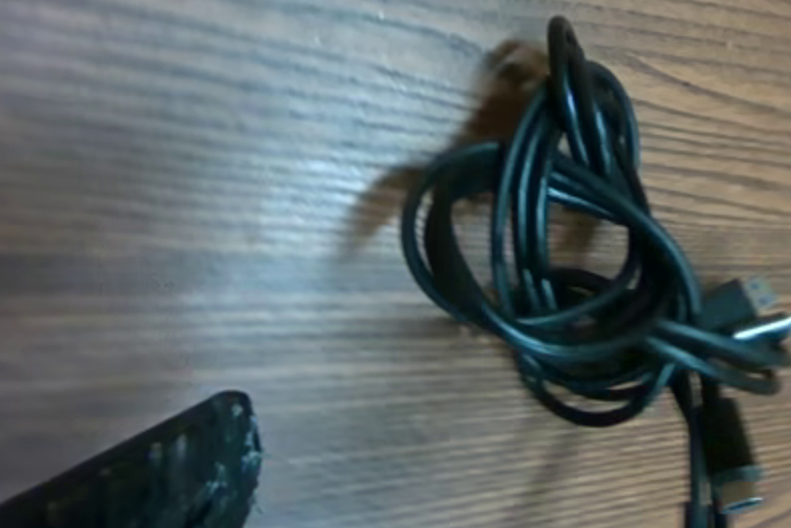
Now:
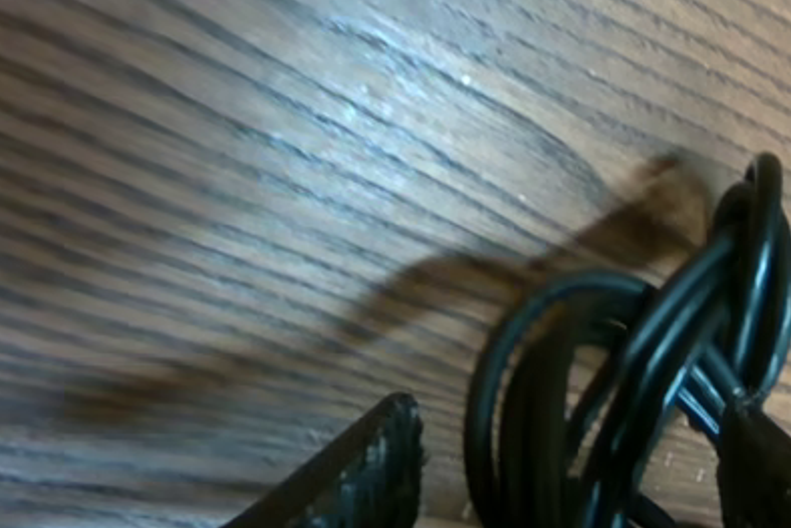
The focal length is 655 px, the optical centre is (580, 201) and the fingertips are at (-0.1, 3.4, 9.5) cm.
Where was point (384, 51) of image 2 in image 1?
[321, 12]
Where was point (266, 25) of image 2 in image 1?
[243, 17]
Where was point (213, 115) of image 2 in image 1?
[231, 82]
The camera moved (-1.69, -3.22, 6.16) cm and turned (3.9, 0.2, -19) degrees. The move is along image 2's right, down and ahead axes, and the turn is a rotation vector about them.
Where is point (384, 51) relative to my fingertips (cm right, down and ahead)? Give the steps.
Same point in image 1: (321, 12)
Lens distortion: small
Without the rotation = (321, 12) rotated by (-3.9, -0.2, 19) degrees = (391, -14)
Shift in y = -14 - 51 = -65 px
Pixels from centre = -14 - 201 = -215 px
Depth = (focal length · move down - pixels from centre · move ahead) / shift = (655 · (-3.22) - (-215) · 6.16) / (-65) = (-2109.1 - (-1324.4)) / (-65) = -784.7 / (-65) = 12.1 cm
Right of the camera = (x - centre x) · depth / focal length = (384 - 580) · 12.1 / 655 = -3.6 cm
Down from the camera = (y - centre y) · depth / focal length = (51 - 201) · 12.1 / 655 = -2.8 cm
From the fingertips = (right, down, depth) - fingertips = (-3.6, -2.8, 12.1) - (-0.1, 3.4, 9.5) = (-3.5, -6.2, 2.6) cm
Would closing now pinch that exact spot? no
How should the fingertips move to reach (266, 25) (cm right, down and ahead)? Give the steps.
Same point in image 1: (243, 17)
Lens distortion: small
Without the rotation = (243, 17) rotated by (-3.9, -0.2, 19) degrees = (317, -34)
Shift in y = -34 - 25 = -59 px
Pixels from centre = -34 - 201 = -235 px
Depth = (focal length · move down - pixels from centre · move ahead) / shift = (655 · (-3.22) - (-235) · 6.16) / (-59) = (-2109.1 - (-1447.6)) / (-59) = -661.5 / (-59) = 11.2 cm
Right of the camera = (x - centre x) · depth / focal length = (266 - 580) · 11.2 / 655 = -5.4 cm
Down from the camera = (y - centre y) · depth / focal length = (25 - 201) · 11.2 / 655 = -3.0 cm
From the fingertips = (right, down, depth) - fingertips = (-5.4, -3.0, 11.2) - (-0.1, 3.4, 9.5) = (-5.3, -6.4, 1.7) cm
Would closing now pinch that exact spot? no
